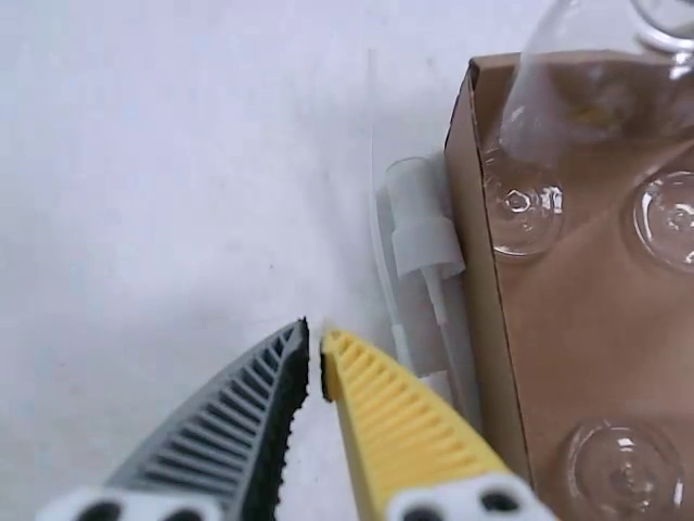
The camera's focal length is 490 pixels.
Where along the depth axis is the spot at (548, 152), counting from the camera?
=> 18.5 centimetres
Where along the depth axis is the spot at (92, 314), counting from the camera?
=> 17.7 centimetres
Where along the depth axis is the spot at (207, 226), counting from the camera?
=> 18.6 centimetres
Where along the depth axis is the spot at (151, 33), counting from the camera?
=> 21.3 centimetres
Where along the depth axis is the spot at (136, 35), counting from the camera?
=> 21.3 centimetres
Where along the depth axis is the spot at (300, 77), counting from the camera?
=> 20.5 centimetres
